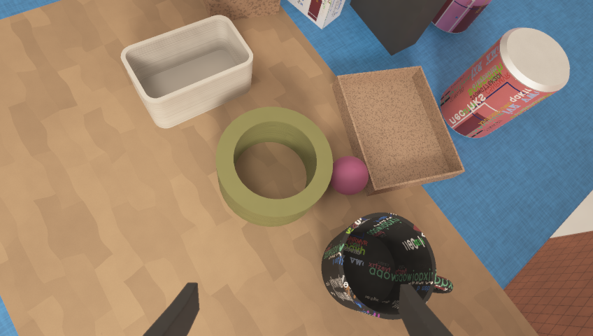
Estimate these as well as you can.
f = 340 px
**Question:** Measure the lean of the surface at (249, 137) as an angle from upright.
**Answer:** 0 deg.

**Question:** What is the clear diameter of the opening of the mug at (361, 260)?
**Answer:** 8 centimeters.

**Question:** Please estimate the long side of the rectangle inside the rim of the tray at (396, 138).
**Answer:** 13 centimeters.

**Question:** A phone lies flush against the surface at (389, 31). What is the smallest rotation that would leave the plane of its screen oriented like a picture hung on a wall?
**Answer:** 0 deg.

